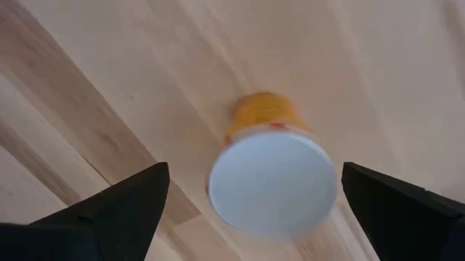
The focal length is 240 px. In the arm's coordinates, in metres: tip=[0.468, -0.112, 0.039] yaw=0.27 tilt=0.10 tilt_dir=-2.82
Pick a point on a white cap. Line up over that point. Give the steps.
White cap: at (273, 187)
Where the gripper would land: (258, 171)
Offset right in the picture ≈ 0.005 m
Offset up in the picture ≈ 0.006 m, after correcting for the viewing angle (in raw pixels, the point is below the landing spot)
Picture right, in the arm's axes = (cos(yaw), sin(yaw)) = (cos(0.27), sin(0.27)) = (0.964, 0.267)
Picture up, in the arm's axes = (-sin(yaw), cos(yaw)) = (-0.267, 0.964)
Move = offset right × picture right + offset up × picture up = 0.005 × (0.964, 0.267) + 0.006 × (-0.267, 0.964) = (0.003, 0.007) m
Goal = tip + move = (0.468, -0.112) + (0.003, 0.007) = (0.471, -0.105) m
Length of the move = √(0.003² + 0.007²) = 0.008 m
Lined up before the move (within 0.02 m)? 0.008 < 0.02, so yes
